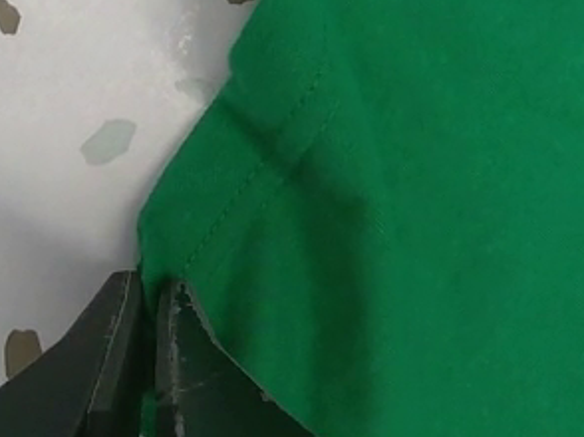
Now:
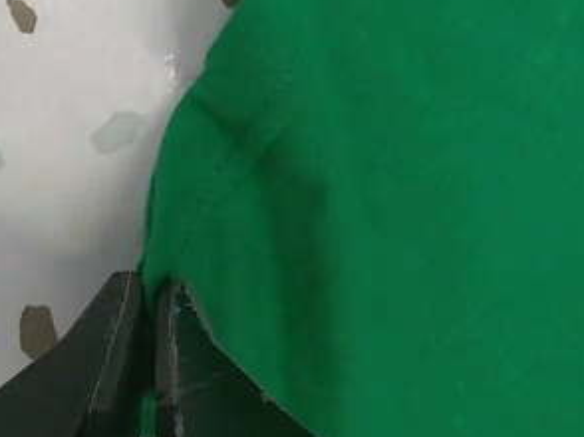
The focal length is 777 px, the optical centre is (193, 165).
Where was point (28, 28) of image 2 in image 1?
[11, 29]
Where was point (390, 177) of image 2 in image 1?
[410, 189]
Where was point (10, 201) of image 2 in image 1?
out of view
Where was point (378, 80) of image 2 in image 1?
[397, 82]
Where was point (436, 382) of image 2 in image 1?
[459, 410]
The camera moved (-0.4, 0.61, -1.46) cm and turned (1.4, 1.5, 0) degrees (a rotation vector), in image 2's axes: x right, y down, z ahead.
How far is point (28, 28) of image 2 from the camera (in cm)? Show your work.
Same point in image 1: (11, 29)
Lens distortion: small
With the camera's turn undone = (11, 29) rotated by (-1.4, -1.5, 0) degrees = (-10, 48)
Disparity in x = -10 - 28 = -38 px
Pixels from centre = -10 - 193 = -203 px
Depth = (focal length * move right - pixels from centre * move ahead) / disparity = (777 * (-0.4) - (-203) * (-1.46)) / (-38) = (-310.8 - 296.38) / (-38) = -607.18 / (-38) = 16.0 cm
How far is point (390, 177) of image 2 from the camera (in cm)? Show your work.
Same point in image 1: (410, 189)
Lens distortion: small
With the camera's turn undone = (410, 189) rotated by (-1.4, -1.5, 0) degrees = (388, 208)
Disparity in y = 208 - 177 = 31 px
Pixels from centre = 208 - 165 = 43 px
Depth = (focal length * move down - pixels from centre * move ahead) / disparity = (777 * 0.61 - 43 * (-1.46)) / 31 = (473.97 - (-62.78)) / 31 = 536.75 / 31 = 17.3 cm
